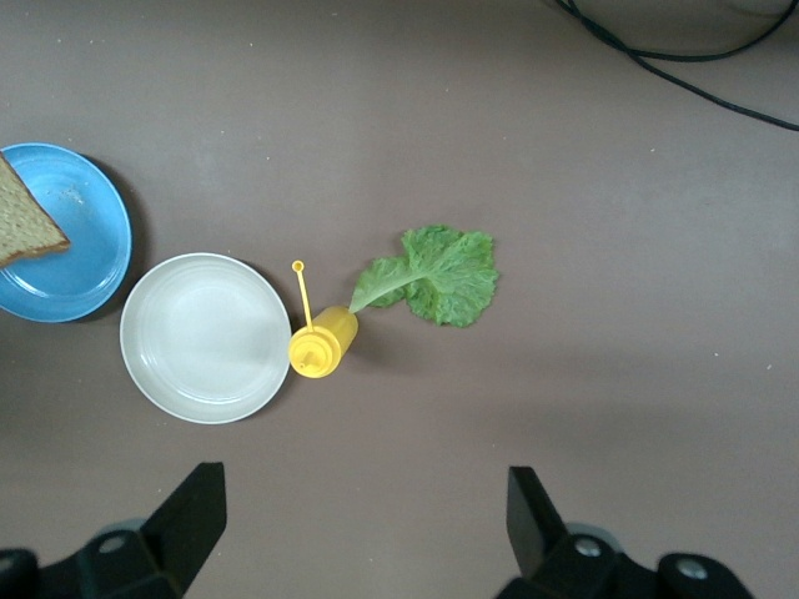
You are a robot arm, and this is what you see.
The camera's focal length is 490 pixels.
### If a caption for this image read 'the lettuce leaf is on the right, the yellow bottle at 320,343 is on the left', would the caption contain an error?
no

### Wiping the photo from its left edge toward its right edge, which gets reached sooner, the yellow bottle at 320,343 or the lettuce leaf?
the yellow bottle

